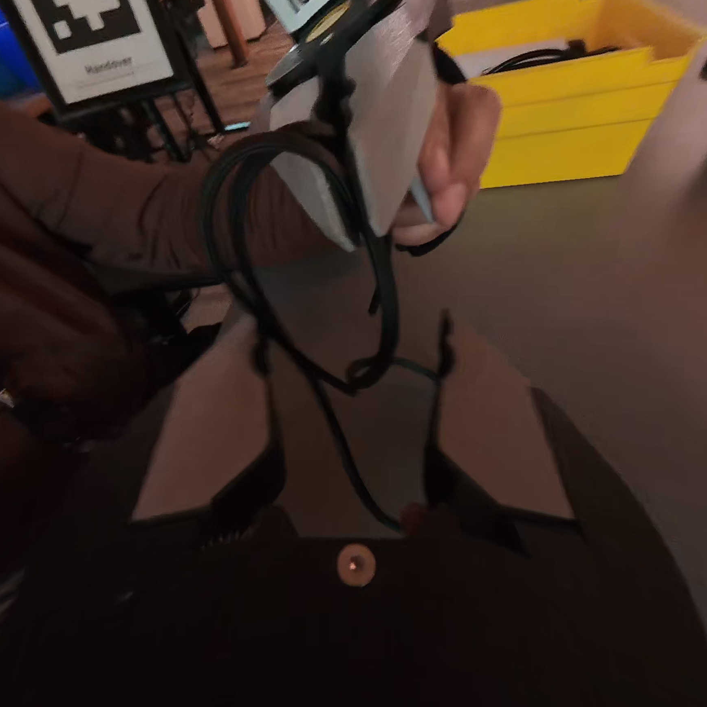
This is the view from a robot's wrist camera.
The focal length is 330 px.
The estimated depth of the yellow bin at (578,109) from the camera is 0.26 m.
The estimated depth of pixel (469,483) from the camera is 0.07 m.
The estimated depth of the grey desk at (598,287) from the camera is 0.24 m.
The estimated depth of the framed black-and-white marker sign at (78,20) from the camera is 0.52 m.
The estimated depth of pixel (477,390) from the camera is 0.09 m.
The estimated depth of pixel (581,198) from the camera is 0.30 m.
